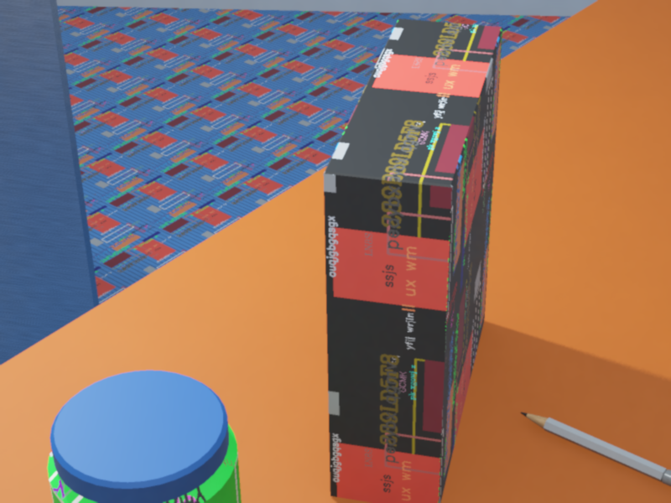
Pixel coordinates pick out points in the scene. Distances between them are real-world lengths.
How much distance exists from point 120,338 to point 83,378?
4.4 centimetres

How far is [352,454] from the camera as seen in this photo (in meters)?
0.706

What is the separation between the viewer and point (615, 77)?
3.795 feet

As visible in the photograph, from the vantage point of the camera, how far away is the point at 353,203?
0.617m

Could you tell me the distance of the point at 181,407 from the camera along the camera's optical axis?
61.1 cm

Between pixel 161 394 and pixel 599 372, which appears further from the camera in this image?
pixel 599 372

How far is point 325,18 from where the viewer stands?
337.6cm

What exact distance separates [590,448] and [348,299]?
19.6 cm

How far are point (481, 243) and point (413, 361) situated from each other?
0.135m

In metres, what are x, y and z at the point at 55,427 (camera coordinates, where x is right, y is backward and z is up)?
(-0.128, -0.600, -0.081)

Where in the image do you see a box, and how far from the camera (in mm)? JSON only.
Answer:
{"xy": [409, 259], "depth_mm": 627}

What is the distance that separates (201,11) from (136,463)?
9.676ft

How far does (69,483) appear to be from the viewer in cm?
58.4

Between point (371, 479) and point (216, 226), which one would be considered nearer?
point (371, 479)

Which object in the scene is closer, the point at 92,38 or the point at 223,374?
the point at 223,374

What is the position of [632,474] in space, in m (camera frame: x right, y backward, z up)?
(0.168, -0.740, -0.126)

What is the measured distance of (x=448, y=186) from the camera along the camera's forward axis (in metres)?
0.600

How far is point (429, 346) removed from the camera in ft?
2.142
